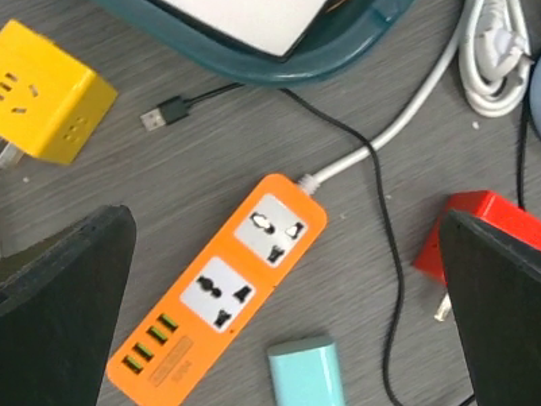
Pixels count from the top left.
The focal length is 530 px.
Where in the image do you see the orange power strip, and how far from the camera (in centimetres)? Return JSON.
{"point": [217, 302], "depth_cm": 32}

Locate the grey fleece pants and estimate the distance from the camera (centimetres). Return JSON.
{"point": null, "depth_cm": null}

